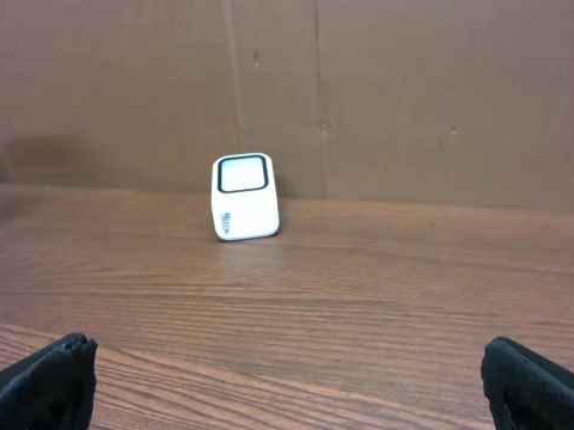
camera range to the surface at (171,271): 488 mm
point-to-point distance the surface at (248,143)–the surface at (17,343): 423 mm
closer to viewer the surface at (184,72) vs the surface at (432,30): The surface at (432,30)
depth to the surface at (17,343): 392 mm
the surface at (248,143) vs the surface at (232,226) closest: The surface at (232,226)
